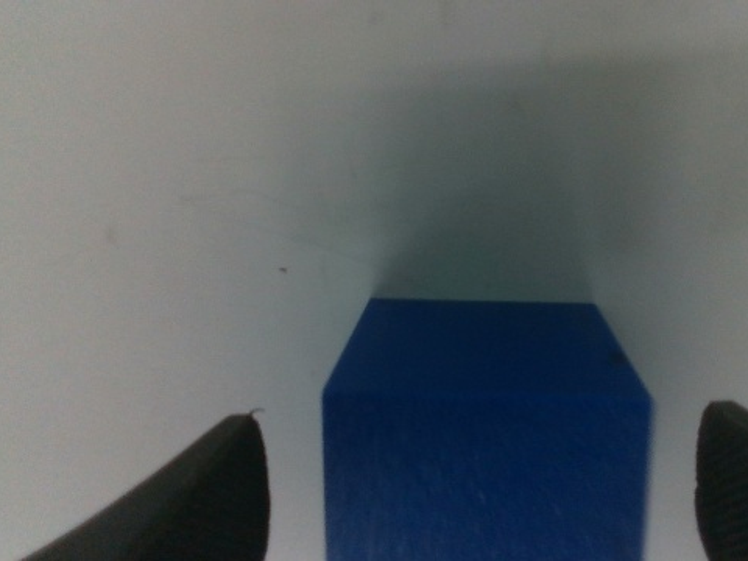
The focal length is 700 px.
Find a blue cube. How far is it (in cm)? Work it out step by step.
Position in the image: (488, 424)
Edges: (323, 430), (650, 430)
Size in the image = 650 - 323 = 327 px
True size ~ 5.1 cm
Distance from the camera = focal length * true size / size in the image = 700 * 5.1 / 327 = 10.9 cm
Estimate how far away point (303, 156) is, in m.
0.150
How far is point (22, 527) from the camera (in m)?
0.172
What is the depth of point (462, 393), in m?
0.109
